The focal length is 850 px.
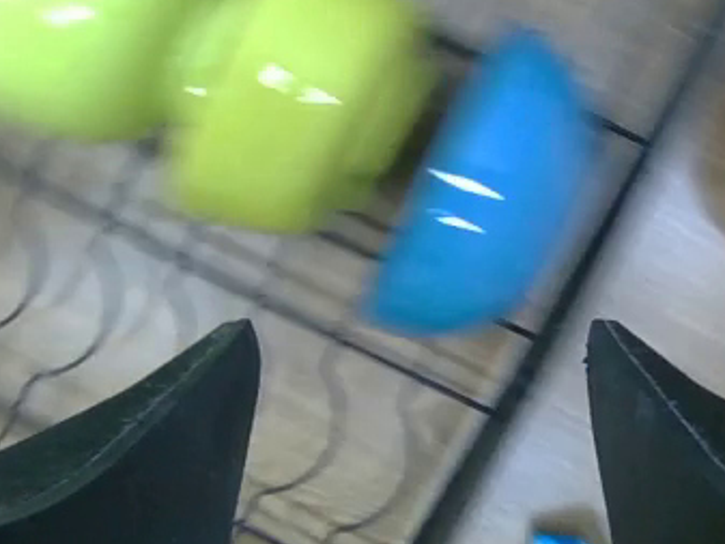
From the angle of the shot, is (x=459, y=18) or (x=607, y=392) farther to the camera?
(x=459, y=18)

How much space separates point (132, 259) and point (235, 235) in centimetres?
4.7

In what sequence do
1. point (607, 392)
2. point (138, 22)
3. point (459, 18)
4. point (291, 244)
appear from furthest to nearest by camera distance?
point (291, 244) > point (459, 18) > point (138, 22) > point (607, 392)

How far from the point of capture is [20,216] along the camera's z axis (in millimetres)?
382

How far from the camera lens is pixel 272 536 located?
388 millimetres

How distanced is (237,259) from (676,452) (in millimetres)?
296

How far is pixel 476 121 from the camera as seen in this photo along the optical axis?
23.5cm

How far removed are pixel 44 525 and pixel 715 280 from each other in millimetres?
324

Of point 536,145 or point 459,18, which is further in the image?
point 459,18

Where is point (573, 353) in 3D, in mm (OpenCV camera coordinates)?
(91, 35, 360)

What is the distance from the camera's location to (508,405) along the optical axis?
13.44 inches

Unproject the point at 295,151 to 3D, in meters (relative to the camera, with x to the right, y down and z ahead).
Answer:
(-0.019, -0.036, 0.254)

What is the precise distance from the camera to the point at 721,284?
34.7 centimetres

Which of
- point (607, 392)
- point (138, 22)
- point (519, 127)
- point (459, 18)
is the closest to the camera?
point (607, 392)

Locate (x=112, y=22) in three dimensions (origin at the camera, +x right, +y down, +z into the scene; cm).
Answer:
(-7.4, -7.5, 25.6)

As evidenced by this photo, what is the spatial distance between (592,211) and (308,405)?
0.487ft

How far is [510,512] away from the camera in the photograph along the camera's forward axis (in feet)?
1.227

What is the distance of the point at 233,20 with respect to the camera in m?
0.240

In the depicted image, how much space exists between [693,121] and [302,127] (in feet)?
0.590

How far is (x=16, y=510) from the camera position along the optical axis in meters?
0.077

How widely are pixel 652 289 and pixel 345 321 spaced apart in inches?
5.22

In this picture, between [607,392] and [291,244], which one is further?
[291,244]

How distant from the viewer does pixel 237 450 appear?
0.139 m
